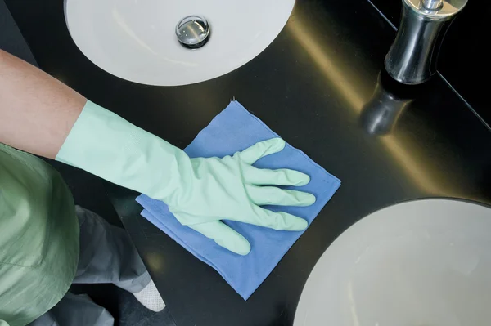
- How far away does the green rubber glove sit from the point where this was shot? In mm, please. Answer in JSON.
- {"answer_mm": 892}
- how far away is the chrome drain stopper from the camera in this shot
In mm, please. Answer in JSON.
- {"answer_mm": 1059}
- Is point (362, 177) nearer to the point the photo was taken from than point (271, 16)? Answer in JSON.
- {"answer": true}
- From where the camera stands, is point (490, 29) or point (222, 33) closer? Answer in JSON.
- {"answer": "point (490, 29)"}
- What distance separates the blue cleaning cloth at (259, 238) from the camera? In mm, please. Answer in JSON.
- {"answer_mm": 853}
